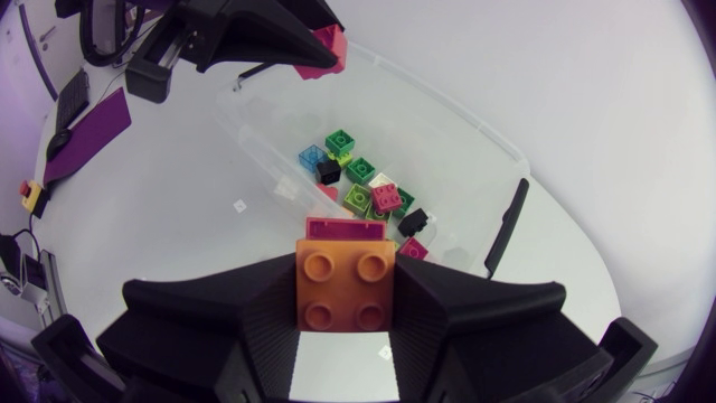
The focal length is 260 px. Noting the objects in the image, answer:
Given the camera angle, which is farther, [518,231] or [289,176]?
[518,231]

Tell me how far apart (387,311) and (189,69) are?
28.10 inches

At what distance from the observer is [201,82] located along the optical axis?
494 mm

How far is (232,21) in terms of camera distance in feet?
0.313

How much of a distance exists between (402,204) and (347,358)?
0.214 metres

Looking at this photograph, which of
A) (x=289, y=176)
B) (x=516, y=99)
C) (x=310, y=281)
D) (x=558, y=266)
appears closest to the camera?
(x=310, y=281)

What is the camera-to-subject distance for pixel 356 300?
0.256 ft

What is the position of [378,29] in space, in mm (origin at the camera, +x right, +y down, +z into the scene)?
(74, -383, 526)

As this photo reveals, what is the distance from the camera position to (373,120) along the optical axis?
33.0 centimetres

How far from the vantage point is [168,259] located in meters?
0.288

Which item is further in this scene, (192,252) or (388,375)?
(192,252)

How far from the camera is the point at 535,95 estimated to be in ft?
1.199

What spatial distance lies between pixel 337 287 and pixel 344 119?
0.313 metres

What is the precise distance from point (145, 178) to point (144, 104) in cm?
24.9

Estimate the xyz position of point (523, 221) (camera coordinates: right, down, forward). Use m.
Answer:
(0.322, 0.060, 0.386)

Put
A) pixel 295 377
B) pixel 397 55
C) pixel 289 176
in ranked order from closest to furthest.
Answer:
pixel 289 176
pixel 295 377
pixel 397 55

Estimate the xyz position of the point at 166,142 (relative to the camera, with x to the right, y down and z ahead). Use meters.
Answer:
(-0.349, -0.088, 0.393)

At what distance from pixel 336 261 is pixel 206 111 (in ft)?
1.626

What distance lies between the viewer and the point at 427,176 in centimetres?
31.9

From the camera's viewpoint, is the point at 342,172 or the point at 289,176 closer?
the point at 289,176

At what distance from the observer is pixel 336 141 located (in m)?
0.370

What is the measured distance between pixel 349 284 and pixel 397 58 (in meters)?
0.594

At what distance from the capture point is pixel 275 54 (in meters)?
0.122
